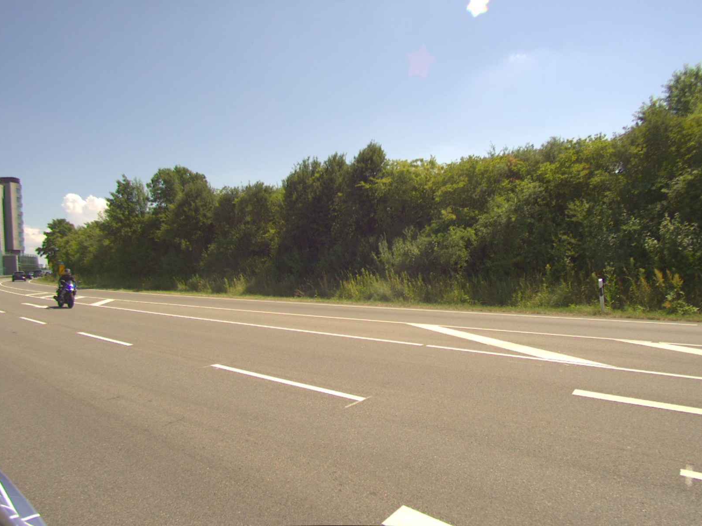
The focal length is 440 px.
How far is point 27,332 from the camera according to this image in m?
11.2

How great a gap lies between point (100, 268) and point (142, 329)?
44966mm

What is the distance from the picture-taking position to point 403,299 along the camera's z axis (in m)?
19.3

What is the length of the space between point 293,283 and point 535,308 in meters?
14.0

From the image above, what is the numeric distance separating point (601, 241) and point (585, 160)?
4.41 m

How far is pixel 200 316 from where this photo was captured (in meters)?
14.3

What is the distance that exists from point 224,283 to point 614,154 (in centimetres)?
2322

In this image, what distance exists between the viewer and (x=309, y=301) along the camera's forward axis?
19857 millimetres

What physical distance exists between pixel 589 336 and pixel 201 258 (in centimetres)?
2967

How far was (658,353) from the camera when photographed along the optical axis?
7.11m

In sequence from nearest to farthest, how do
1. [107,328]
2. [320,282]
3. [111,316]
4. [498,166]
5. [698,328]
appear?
1. [698,328]
2. [107,328]
3. [111,316]
4. [498,166]
5. [320,282]

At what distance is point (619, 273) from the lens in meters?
15.2

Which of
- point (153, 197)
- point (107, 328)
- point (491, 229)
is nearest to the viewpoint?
point (107, 328)

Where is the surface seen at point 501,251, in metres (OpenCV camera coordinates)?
(6.15, -0.47, 18.09)

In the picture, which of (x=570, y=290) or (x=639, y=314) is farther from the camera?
(x=570, y=290)

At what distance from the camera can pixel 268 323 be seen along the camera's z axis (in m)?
12.2

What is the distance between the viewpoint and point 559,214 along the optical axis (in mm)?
17856

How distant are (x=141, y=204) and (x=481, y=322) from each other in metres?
38.1

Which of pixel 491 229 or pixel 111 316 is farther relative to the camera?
pixel 491 229

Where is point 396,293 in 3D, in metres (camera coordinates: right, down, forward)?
(2.01, 1.33, 19.61)

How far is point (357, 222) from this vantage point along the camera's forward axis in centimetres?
2512

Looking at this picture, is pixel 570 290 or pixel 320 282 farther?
pixel 320 282

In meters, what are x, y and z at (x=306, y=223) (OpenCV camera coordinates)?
(-2.61, -2.20, 25.24)
